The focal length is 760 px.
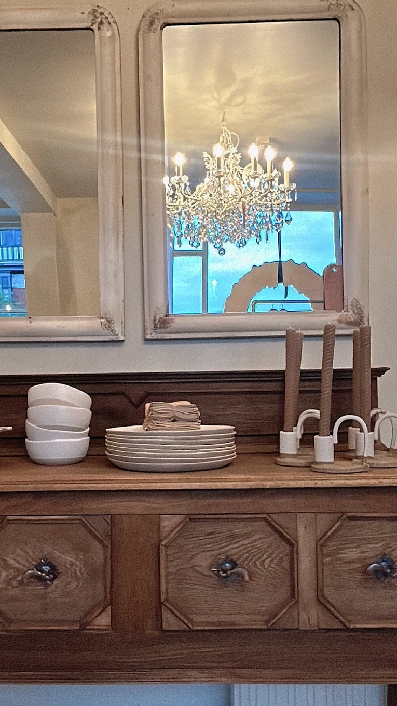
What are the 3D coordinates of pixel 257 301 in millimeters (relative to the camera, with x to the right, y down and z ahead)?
(170, -148, 2262)

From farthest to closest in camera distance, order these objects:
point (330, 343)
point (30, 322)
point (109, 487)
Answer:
point (30, 322) → point (330, 343) → point (109, 487)

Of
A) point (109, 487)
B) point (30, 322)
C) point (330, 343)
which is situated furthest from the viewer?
point (30, 322)

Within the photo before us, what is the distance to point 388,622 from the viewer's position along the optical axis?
1.60 meters

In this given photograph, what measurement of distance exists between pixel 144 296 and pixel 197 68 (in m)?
0.68

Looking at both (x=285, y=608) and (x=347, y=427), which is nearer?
(x=285, y=608)

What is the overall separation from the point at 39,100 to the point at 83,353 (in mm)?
752

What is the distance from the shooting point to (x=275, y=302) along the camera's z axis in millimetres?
2264

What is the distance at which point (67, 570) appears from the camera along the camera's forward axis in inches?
62.1

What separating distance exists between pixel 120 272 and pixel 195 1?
0.81m

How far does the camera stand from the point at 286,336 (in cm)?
188

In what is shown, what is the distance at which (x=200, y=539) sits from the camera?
1.59 m

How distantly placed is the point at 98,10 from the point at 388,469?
1551 mm

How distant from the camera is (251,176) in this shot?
2.26 metres

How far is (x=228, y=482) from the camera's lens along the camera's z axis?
5.14ft

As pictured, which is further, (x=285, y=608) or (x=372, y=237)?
(x=372, y=237)

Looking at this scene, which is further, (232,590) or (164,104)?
(164,104)

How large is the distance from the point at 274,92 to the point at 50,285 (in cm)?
86

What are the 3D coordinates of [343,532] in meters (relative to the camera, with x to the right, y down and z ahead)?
(0.30, 0.38, 1.60)

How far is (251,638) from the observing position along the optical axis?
1595 millimetres

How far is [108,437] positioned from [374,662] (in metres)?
0.76

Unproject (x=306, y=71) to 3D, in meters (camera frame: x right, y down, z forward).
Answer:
(0.31, -0.81, 2.29)

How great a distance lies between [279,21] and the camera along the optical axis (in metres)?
2.29
